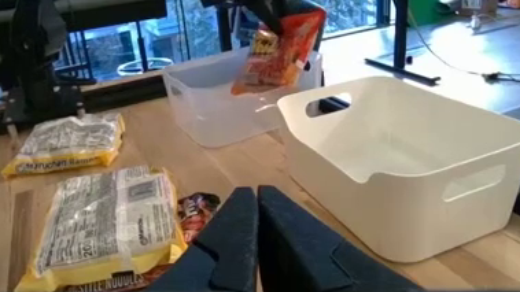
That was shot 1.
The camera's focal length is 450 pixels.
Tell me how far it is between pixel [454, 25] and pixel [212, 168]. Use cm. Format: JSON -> {"answer_cm": 464.9}
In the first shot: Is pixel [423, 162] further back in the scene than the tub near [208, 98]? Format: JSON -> {"answer": false}
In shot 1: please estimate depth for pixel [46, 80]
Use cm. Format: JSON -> {"answer_cm": 65.7}
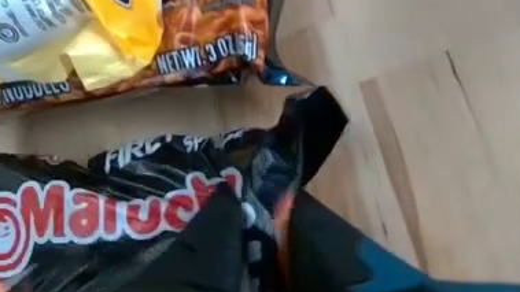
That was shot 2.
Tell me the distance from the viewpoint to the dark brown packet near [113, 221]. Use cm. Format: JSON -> {"answer_cm": 11.1}
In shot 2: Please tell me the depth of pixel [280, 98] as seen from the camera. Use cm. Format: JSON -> {"answer_cm": 13.4}
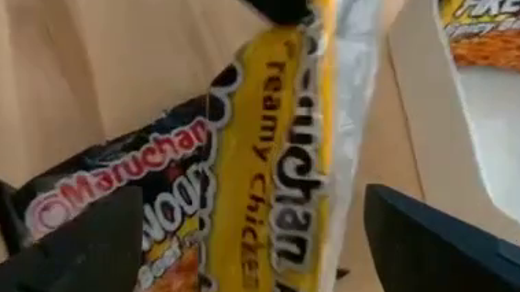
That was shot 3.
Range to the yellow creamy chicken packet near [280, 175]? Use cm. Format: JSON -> {"answer_cm": 10.1}
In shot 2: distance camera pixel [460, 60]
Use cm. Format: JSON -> {"answer_cm": 12.0}
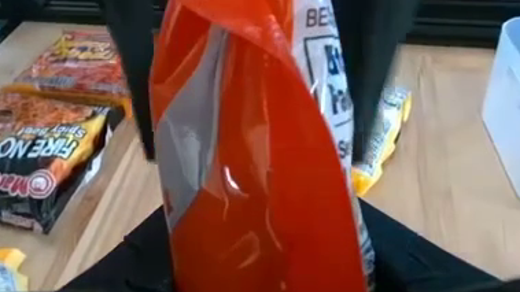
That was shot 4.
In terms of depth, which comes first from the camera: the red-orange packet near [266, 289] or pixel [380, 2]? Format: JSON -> {"answer": "red-orange packet near [266, 289]"}
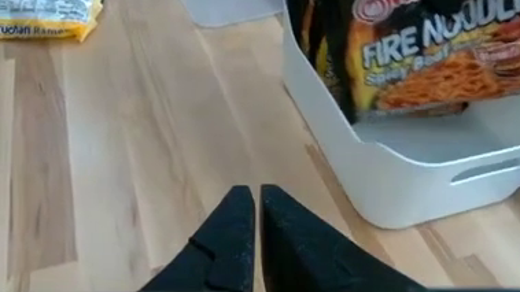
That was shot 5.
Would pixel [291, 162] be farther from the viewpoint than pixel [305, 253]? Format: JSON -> {"answer": true}
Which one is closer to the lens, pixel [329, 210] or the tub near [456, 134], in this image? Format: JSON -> {"answer": "pixel [329, 210]"}
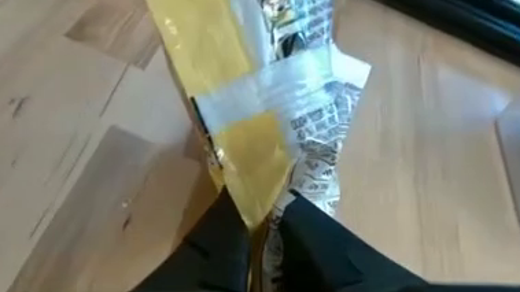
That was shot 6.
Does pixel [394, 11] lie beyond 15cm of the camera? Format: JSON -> {"answer": true}
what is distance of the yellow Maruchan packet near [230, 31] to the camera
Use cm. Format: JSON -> {"answer_cm": 10.0}
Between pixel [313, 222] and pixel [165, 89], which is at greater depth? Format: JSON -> {"answer": "pixel [165, 89]"}
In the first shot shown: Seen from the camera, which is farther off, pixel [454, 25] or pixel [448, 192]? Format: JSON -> {"answer": "pixel [454, 25]"}
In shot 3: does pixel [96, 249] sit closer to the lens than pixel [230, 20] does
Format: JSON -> {"answer": true}
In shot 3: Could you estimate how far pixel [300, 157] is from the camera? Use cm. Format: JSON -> {"answer_cm": 9.8}
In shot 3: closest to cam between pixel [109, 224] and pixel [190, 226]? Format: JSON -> {"answer": "pixel [109, 224]"}
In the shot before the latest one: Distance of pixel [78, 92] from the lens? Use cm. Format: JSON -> {"answer_cm": 38.0}
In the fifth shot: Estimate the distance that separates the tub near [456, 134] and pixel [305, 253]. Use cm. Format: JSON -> {"answer_cm": 33.2}
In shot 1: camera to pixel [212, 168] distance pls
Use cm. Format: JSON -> {"answer_cm": 50.8}
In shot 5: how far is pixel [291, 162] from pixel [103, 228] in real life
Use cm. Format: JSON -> {"answer_cm": 14.5}
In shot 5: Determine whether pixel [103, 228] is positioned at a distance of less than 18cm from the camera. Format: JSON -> {"answer": false}
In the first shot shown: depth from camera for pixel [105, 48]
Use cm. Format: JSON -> {"answer_cm": 326.5}
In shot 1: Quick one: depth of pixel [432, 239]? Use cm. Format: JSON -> {"answer_cm": 34.2}
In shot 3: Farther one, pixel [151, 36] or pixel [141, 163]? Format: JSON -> {"answer": "pixel [151, 36]"}
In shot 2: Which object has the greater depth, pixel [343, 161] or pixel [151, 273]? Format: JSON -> {"answer": "pixel [343, 161]"}
